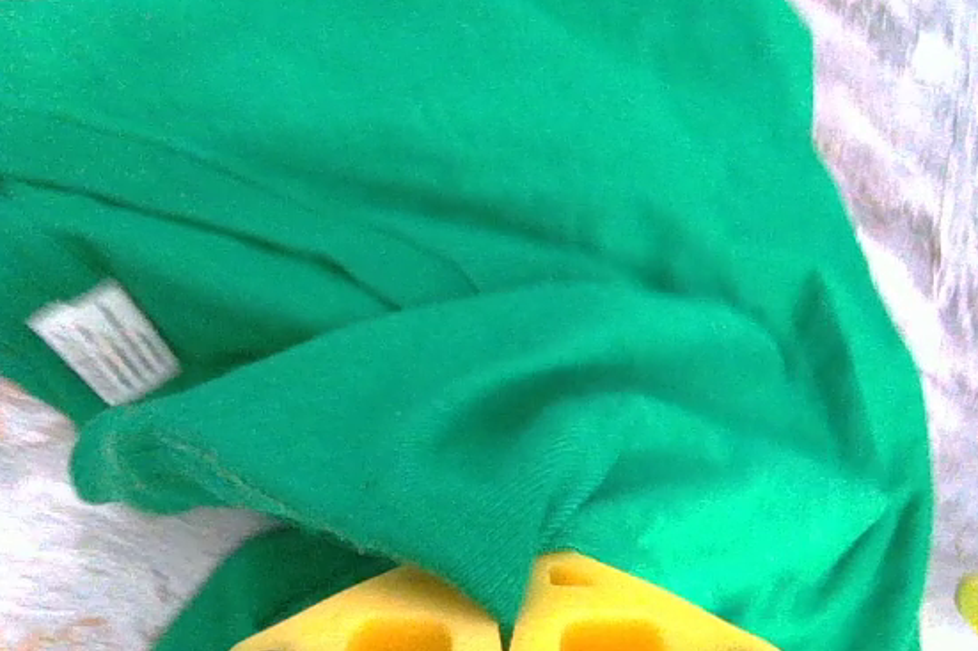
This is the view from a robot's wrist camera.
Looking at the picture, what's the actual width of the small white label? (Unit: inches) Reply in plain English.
It measures about 0.8 inches.
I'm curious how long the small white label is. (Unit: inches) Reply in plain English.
Approximately 1.2 inches.
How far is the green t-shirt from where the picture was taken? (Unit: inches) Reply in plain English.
Its depth is about 8.8 inches.
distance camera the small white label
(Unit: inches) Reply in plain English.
Estimated at 6.9 inches.
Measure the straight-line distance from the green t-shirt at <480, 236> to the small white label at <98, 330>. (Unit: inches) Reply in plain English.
Roughly 4.4 inches.
